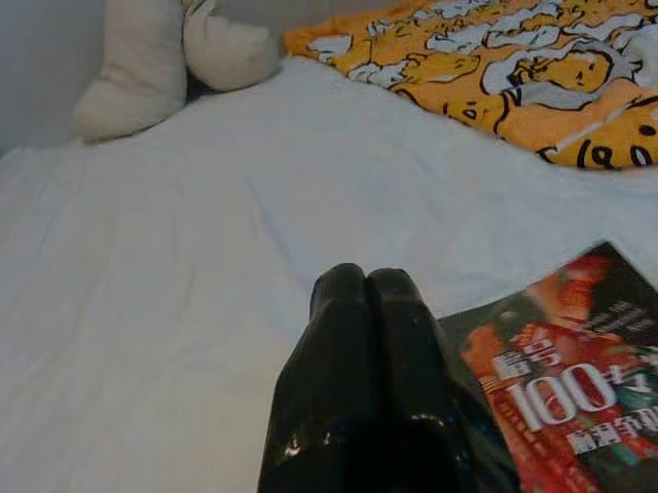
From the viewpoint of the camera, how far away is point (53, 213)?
629 mm

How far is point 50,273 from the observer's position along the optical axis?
1.570 ft

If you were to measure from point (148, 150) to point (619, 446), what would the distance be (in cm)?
77.9

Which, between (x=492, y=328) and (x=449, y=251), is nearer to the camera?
(x=492, y=328)

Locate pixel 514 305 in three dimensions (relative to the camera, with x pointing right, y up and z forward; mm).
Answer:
(112, -37, 262)

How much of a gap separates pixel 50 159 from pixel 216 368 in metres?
0.81

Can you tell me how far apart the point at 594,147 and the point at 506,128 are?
93 mm

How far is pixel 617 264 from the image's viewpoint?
0.26m

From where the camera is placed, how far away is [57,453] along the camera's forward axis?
27.4cm

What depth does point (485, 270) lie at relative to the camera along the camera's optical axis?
12.12 inches

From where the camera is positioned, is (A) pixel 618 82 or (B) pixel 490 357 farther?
(A) pixel 618 82

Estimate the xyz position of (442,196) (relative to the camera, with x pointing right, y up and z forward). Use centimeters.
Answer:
(10.5, 4.8, 40.4)

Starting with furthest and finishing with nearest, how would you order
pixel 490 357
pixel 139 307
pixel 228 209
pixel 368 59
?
pixel 368 59 → pixel 228 209 → pixel 139 307 → pixel 490 357

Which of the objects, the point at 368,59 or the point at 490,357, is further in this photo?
the point at 368,59

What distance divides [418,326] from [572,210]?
0.33 metres

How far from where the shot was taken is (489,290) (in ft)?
0.95

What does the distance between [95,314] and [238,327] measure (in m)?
0.16

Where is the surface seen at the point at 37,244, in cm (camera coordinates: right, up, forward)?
(-38.8, 0.2, 55.1)

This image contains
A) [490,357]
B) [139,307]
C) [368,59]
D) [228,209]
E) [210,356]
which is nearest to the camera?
[490,357]

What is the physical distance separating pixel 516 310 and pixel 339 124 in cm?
43.1

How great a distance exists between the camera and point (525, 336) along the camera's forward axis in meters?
0.24

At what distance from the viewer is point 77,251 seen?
1.666ft

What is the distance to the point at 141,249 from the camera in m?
0.47
